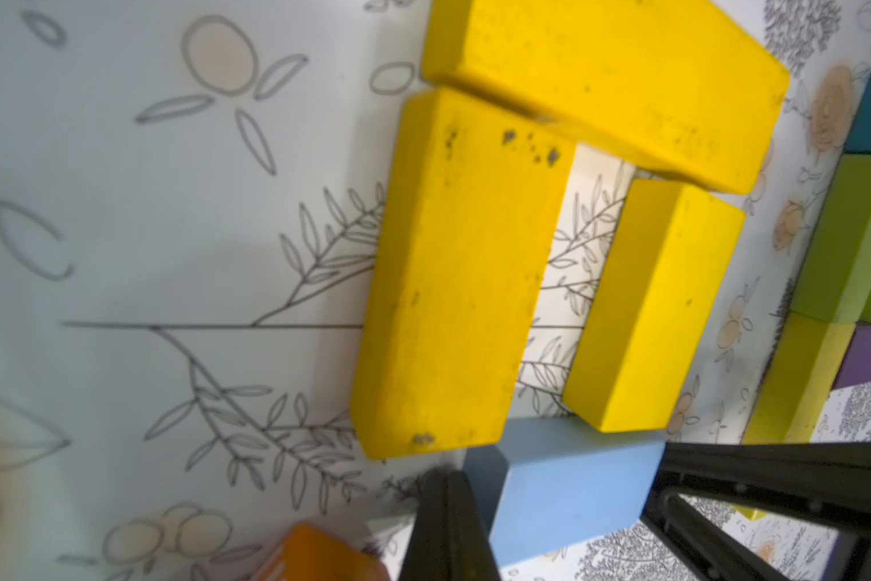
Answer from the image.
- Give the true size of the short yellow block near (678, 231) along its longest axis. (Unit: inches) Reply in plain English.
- Roughly 2.3 inches.
